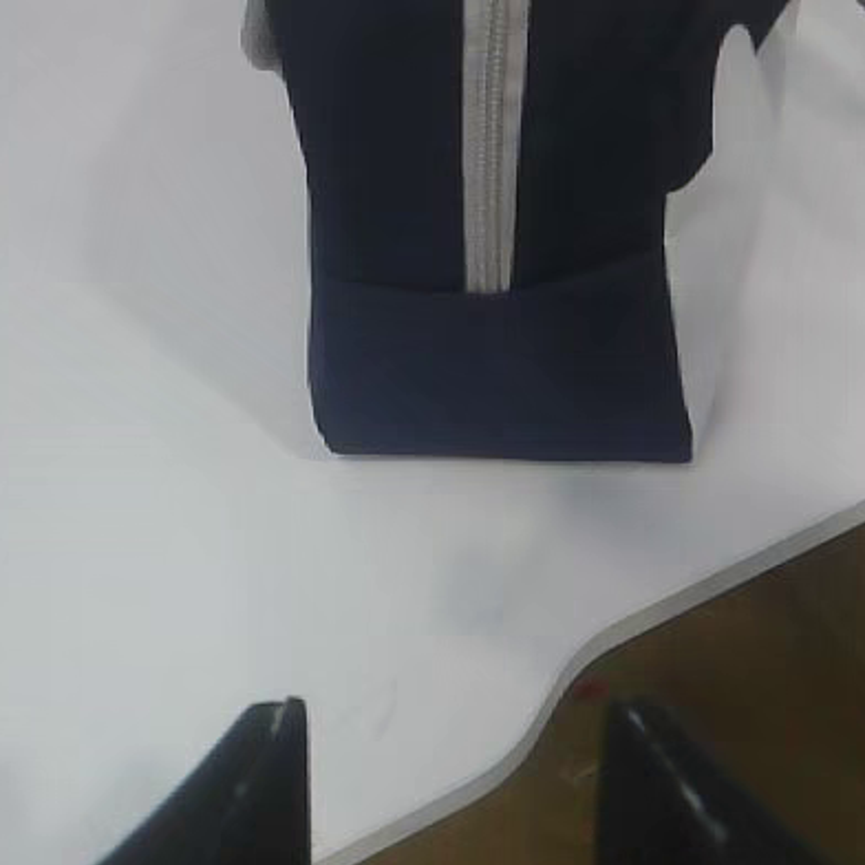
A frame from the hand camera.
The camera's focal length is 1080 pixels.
* **the curved cut-out seen at [610, 643] forward separation from the gripper tips along the gripper's pointing direction:** 18.3 cm
* **the curved cut-out seen at [610, 643] L-R distance from jaws:** right by 4.9 cm
